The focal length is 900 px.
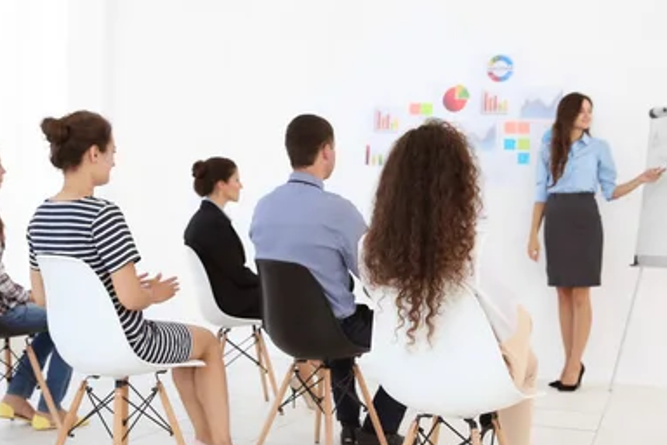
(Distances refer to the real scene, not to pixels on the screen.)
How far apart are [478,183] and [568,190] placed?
8.56ft

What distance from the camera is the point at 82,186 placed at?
9.06 feet

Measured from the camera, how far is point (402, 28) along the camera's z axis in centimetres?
530

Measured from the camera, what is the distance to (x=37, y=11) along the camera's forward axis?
18.7 ft

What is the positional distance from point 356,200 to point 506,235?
912mm

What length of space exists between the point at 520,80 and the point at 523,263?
3.35 feet

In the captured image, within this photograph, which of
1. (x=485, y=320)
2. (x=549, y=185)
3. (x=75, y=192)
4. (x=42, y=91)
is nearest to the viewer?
(x=485, y=320)

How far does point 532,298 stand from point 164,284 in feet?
9.39

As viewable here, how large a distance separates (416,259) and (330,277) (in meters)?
0.91

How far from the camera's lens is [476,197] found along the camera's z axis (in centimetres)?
217

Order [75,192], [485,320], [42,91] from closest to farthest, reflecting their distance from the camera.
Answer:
[485,320], [75,192], [42,91]

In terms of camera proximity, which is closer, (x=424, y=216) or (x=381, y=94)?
(x=424, y=216)

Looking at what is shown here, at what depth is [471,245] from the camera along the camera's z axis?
211 centimetres

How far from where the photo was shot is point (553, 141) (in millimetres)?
4669

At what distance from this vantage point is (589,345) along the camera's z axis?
193 inches

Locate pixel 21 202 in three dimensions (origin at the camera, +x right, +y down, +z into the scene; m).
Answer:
(-1.92, -0.12, 5.50)

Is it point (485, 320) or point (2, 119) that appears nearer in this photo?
point (485, 320)

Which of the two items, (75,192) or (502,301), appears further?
(75,192)

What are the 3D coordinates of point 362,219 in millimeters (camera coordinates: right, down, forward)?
(96, -8, 3006)

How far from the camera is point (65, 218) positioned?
261 centimetres

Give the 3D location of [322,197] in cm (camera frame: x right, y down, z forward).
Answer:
(-4, -8, 299)

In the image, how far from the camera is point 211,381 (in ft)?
9.56

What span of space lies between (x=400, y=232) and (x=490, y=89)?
313 cm
